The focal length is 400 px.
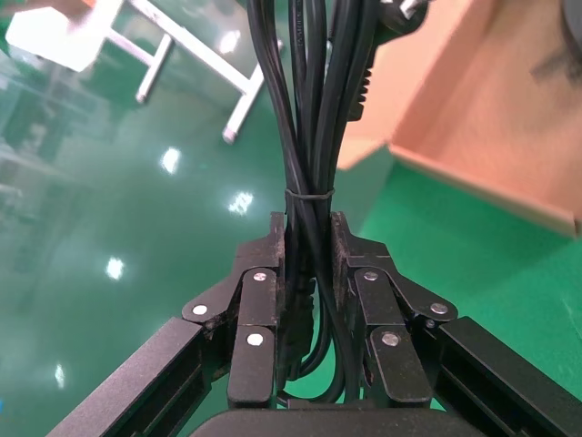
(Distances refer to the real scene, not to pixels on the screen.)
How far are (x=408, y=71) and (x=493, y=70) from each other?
83 millimetres

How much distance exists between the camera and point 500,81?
39.5cm

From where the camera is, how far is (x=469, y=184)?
0.356 m

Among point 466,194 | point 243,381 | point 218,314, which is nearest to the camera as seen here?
point 243,381

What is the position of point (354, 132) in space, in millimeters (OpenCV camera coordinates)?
(72, -99, 456)

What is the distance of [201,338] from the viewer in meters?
0.101

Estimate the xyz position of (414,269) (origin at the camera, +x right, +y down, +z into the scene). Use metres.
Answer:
(0.123, 0.052, 0.397)

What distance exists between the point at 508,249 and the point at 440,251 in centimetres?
5.9

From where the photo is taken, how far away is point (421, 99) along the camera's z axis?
1.311 ft

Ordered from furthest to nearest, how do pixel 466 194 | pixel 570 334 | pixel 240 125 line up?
pixel 240 125
pixel 466 194
pixel 570 334

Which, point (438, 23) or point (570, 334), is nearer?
point (570, 334)

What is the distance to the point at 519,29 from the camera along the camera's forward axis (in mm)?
396

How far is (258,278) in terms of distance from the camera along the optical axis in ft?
0.387

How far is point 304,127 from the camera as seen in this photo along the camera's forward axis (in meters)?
0.139

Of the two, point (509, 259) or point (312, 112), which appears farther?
point (509, 259)

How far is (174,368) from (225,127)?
1603 mm

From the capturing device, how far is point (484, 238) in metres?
0.368

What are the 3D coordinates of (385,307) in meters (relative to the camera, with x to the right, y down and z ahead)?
(0.025, 0.024, 0.106)

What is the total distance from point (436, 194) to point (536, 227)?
0.094 metres

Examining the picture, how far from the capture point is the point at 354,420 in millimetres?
71

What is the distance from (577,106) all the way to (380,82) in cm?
18.8

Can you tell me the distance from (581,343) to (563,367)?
23 mm

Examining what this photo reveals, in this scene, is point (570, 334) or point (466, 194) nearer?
point (570, 334)
